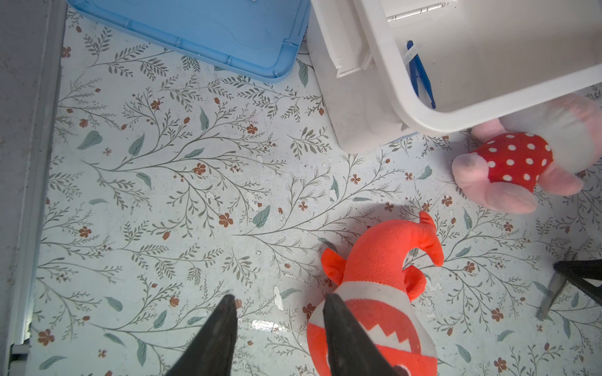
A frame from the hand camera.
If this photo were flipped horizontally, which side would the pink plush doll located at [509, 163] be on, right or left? left
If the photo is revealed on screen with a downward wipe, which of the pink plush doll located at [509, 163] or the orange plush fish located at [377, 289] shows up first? the pink plush doll
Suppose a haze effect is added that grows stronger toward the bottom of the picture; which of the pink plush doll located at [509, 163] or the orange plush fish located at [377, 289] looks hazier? the orange plush fish
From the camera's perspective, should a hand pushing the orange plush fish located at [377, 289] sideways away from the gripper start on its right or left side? left
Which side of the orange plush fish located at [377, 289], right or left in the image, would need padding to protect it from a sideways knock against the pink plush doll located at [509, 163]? right
